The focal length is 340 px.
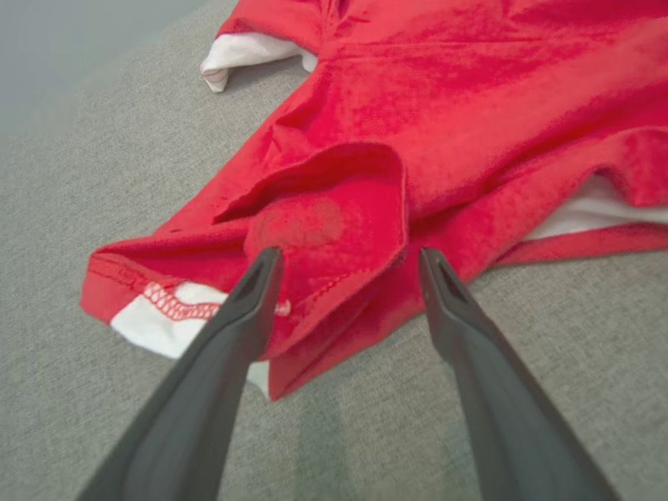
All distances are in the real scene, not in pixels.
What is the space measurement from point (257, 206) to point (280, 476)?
0.317ft

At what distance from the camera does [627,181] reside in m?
0.10

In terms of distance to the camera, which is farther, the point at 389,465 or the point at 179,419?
the point at 389,465

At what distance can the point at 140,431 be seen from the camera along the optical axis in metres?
0.06

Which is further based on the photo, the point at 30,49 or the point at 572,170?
the point at 30,49

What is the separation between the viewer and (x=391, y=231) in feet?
0.38

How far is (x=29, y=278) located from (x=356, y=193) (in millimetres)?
189

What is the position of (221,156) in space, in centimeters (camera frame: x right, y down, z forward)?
(-6.0, -5.0, 17.9)

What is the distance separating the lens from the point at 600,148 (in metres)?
0.10

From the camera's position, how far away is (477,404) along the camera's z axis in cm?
6.5

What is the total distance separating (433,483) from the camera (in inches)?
4.19

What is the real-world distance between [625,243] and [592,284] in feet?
0.06

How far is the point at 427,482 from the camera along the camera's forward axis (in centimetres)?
10.7

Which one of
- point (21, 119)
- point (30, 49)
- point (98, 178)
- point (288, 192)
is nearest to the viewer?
point (288, 192)

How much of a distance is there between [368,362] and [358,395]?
11 millimetres

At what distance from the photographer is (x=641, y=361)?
103mm

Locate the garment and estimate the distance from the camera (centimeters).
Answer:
[451,104], 14.3 centimeters

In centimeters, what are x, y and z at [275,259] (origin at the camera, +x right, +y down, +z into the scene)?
(-1.6, 0.3, 9.5)
